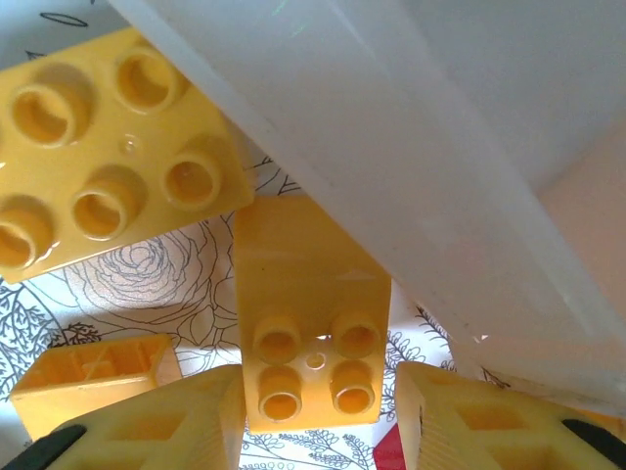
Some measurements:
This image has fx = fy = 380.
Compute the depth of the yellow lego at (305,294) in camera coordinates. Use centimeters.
About 7.7cm.
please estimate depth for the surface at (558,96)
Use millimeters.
About 84mm.
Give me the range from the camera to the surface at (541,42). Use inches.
About 3.1in.
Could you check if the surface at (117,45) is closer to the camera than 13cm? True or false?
True.
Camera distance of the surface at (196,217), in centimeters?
About 6.7cm.
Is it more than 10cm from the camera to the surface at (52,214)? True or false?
False.
